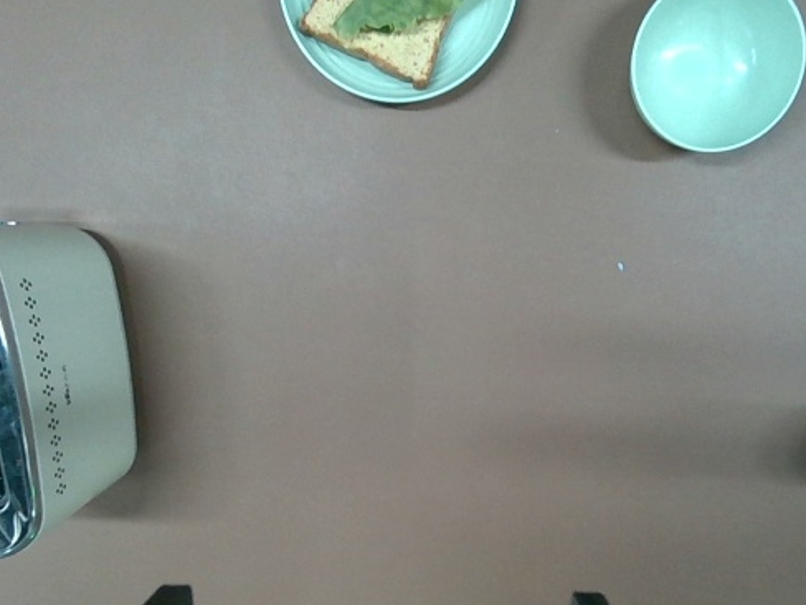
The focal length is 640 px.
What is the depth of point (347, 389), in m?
0.625
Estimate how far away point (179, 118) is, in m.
0.576
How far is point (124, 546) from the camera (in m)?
0.673
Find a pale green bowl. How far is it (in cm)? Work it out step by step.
Location: (720, 45)
Endpoints: (631, 66), (803, 66)
Apparent size = 803 − 631 = 172 px
Physical size ≈ 13.2 cm
Distance = focal length × physical size / apparent size = 640 × 13.2 / 172 = 49.1 cm
